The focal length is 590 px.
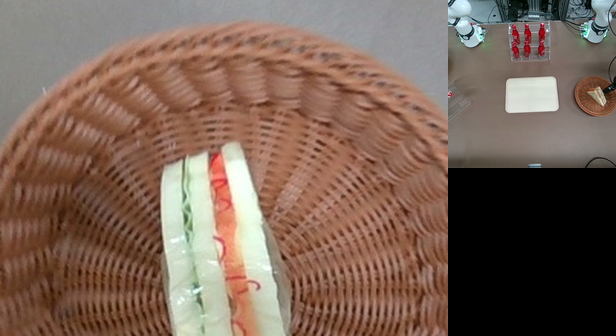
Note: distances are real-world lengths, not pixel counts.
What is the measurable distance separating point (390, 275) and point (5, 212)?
21.9 centimetres

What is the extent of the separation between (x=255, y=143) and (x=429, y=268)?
0.12 metres

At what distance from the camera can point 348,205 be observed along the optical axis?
0.34m

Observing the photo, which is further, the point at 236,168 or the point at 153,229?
the point at 153,229

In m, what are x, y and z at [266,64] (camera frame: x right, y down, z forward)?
(0.022, -0.052, 0.305)

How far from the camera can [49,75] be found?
1.168 ft

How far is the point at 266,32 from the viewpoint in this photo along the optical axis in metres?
0.29

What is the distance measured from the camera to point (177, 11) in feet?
1.15

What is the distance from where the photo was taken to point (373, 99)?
0.30m

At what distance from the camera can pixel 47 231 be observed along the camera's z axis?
1.138 ft

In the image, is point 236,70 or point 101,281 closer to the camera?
point 236,70

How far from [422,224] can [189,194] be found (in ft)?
0.45

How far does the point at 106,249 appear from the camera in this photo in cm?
35.1

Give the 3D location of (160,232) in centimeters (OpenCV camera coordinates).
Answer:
(-3.7, 3.8, 34.4)

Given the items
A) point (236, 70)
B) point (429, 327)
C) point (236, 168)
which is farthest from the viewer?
point (429, 327)

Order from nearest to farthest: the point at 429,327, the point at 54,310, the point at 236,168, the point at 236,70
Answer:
the point at 236,168, the point at 236,70, the point at 429,327, the point at 54,310

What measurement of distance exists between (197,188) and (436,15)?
0.575 ft

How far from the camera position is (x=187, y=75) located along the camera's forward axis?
31.5 centimetres

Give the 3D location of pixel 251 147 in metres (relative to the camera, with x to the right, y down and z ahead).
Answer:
(0.016, -0.011, 0.343)

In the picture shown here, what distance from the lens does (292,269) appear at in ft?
1.12

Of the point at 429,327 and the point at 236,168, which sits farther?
the point at 429,327

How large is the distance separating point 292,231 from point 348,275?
0.136 ft

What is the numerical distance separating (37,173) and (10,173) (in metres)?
0.02
